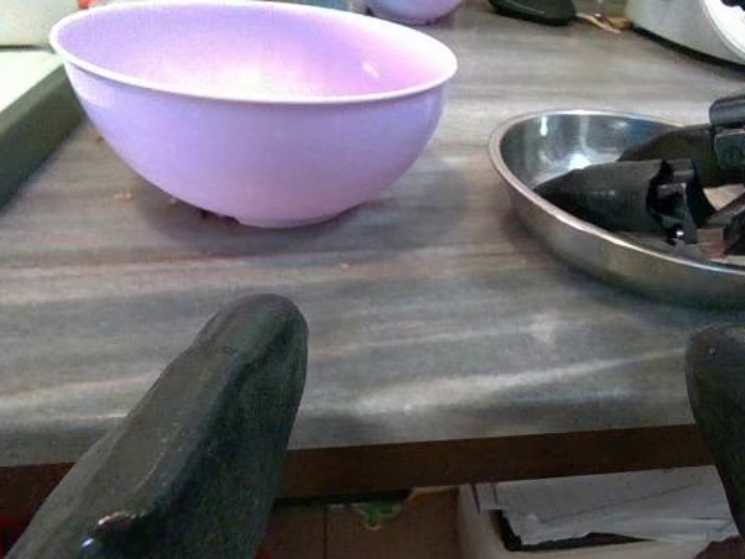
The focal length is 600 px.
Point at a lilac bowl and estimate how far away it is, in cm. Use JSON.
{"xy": [253, 110], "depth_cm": 17.5}
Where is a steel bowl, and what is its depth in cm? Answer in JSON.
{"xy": [627, 248], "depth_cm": 20.9}
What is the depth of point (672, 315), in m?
0.22
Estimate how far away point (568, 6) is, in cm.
68.5
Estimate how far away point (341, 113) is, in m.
0.18
